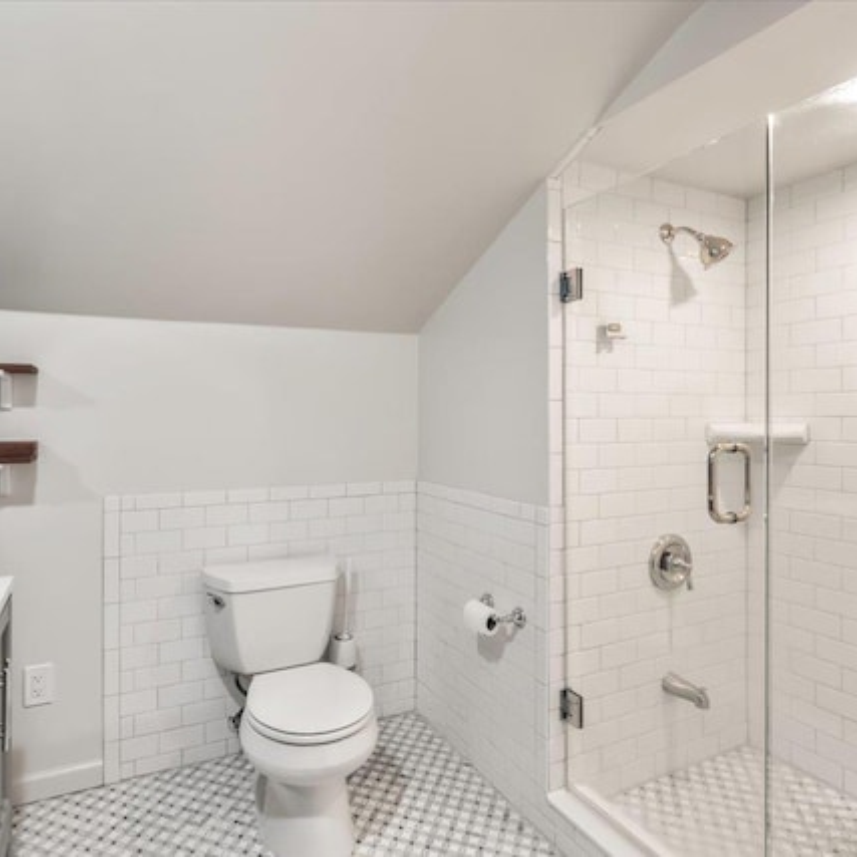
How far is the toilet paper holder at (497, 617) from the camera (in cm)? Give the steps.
Opposite edges: (471, 617), (527, 617)
Actual size ≈ 17.6 cm
Size in pixels = 527 - 471 = 56 px
Focal length ≈ 610 px
Depth = focal length · actual size / size in pixels = 610 · 17.6 / 56 = 191.7 cm
